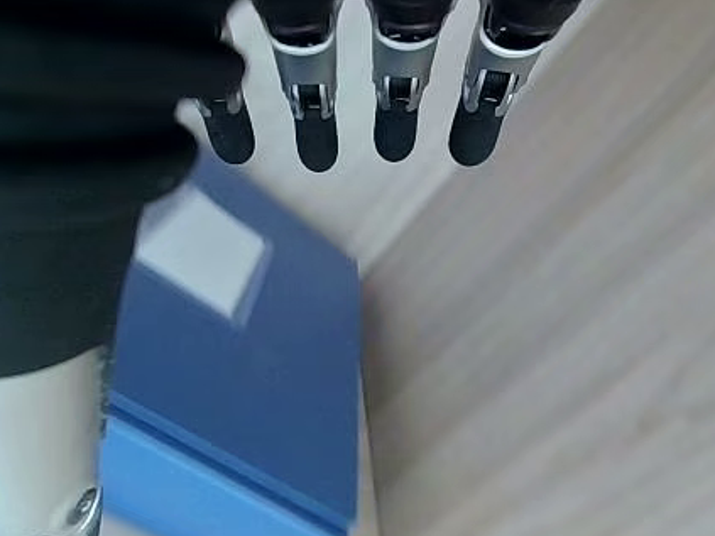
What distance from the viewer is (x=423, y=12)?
12.9cm

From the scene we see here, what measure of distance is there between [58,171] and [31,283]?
14 millimetres

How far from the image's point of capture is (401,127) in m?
0.19

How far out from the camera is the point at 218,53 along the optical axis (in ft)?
0.20

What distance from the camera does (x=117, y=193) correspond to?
0.184 feet

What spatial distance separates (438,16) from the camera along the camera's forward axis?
136mm

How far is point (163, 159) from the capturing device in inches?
2.30

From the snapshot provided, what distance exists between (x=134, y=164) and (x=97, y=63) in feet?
0.04

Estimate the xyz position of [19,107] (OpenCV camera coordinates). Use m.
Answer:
(-0.031, -0.015, 0.046)

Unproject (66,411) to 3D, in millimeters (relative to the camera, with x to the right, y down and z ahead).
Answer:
(-41, 20, 70)

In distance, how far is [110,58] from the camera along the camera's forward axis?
1.94 inches

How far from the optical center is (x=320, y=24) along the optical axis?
137mm

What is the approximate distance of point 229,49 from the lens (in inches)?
2.49

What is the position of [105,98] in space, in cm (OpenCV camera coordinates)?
(-2.5, -1.7, 5.1)
